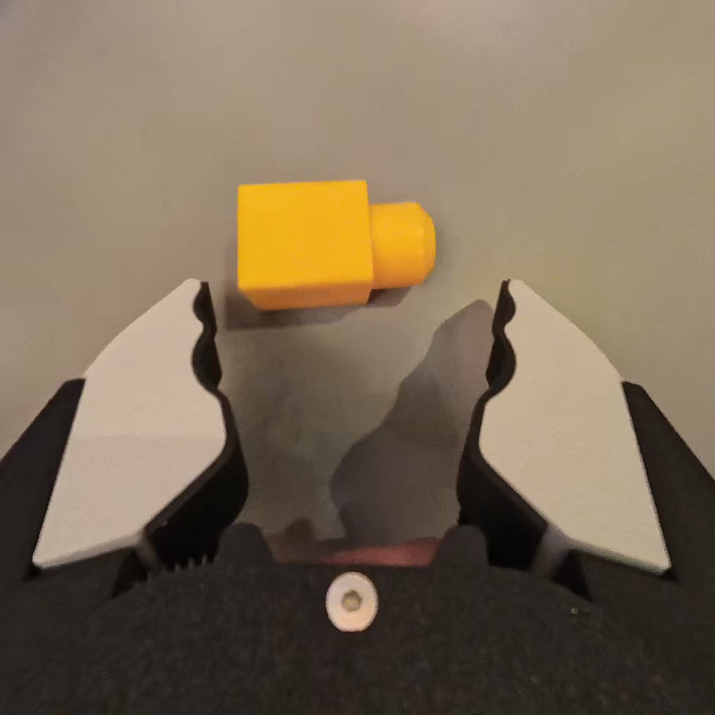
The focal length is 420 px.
Question: whats closer to the camera the spot at (553, 532) or the spot at (360, 30)
Answer: spot at (553, 532)

Question: whats closer to the camera the spot at (419, 397) or the spot at (386, 595)
Answer: spot at (386, 595)

Question: Find the depth of the spot at (309, 63). In centimeters, please.
Answer: 15.7

Question: How far into the scene is the spot at (355, 505), counting from the camera (centimeters)?
Answer: 14.3

Question: Checking: how far is the spot at (574, 205) from my camera right now (centimeters)?
Answer: 15.4

Question: Tell me how far it is between the spot at (386, 595) and the spot at (309, 63). In centimeters, please.
Answer: 18.0

